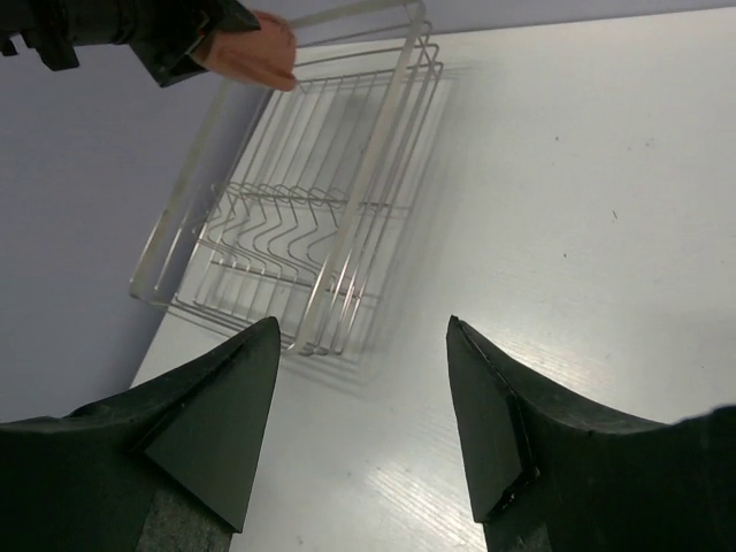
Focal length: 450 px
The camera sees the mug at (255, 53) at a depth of 47.5 centimeters.
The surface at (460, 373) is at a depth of 12.2 centimeters.
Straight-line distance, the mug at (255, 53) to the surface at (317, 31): 26.6 centimeters.
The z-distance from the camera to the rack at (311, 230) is 58.9 centimeters.
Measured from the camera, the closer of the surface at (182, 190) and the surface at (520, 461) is the surface at (520, 461).
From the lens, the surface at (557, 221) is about 42.3 centimeters away.
